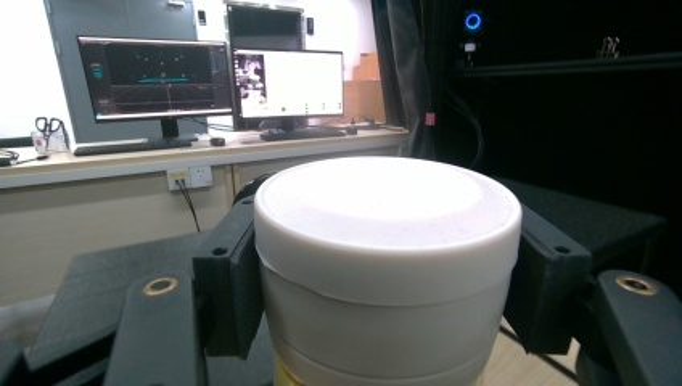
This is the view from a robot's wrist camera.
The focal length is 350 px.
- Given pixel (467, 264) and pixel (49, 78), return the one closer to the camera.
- pixel (467, 264)
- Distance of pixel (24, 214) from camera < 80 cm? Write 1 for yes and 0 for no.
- 0
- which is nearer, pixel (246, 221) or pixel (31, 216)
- pixel (246, 221)
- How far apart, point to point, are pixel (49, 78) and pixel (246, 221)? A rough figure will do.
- approx. 368 cm
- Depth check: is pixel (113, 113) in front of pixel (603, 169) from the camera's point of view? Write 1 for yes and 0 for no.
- 0
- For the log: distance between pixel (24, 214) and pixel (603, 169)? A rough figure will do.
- approx. 198 cm
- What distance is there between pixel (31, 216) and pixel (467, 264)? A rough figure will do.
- approx. 155 cm
